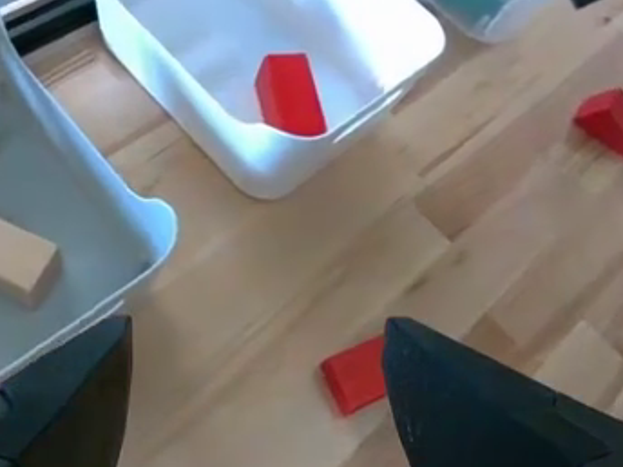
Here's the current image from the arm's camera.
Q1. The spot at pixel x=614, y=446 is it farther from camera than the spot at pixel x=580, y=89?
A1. No.

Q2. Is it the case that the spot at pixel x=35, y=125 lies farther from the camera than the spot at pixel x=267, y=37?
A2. No.

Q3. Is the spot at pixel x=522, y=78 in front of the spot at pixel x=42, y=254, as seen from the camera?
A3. No.

